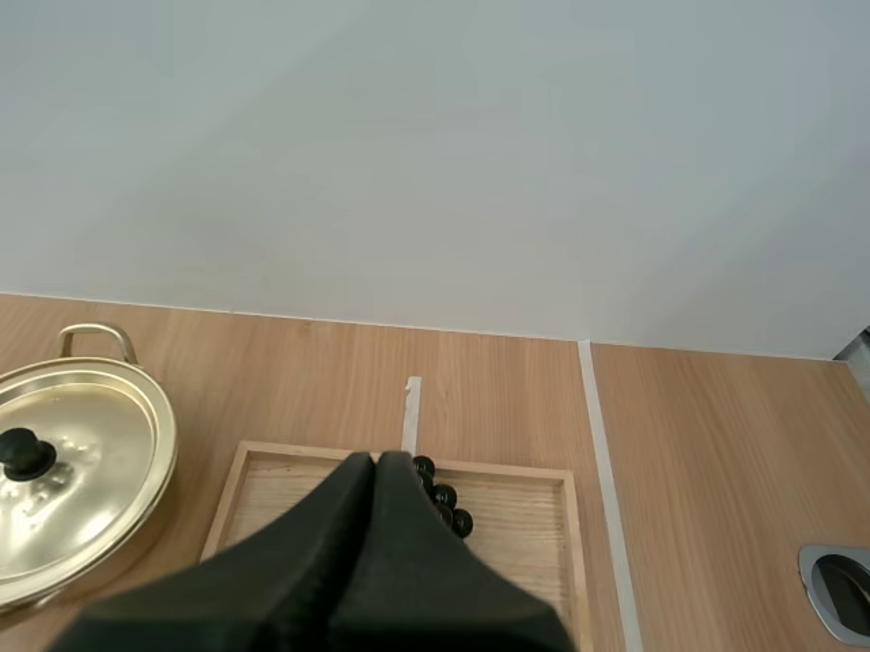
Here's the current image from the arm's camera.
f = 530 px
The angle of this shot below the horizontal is 49°.
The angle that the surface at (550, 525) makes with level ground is 1°.
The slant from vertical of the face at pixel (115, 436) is 81°.
